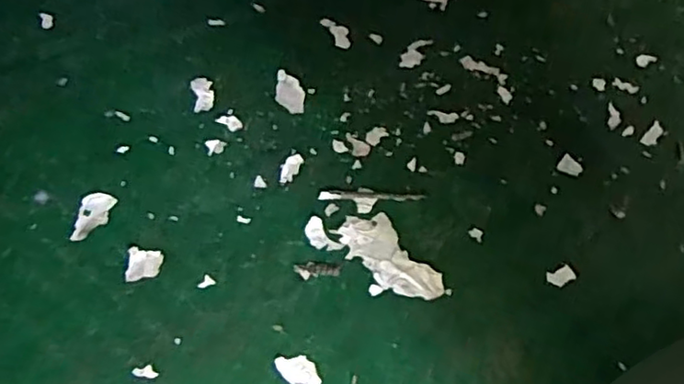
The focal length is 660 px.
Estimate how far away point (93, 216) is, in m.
0.588
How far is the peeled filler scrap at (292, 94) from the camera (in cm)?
68.1
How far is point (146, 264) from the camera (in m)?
0.569
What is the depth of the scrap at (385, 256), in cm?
58.5
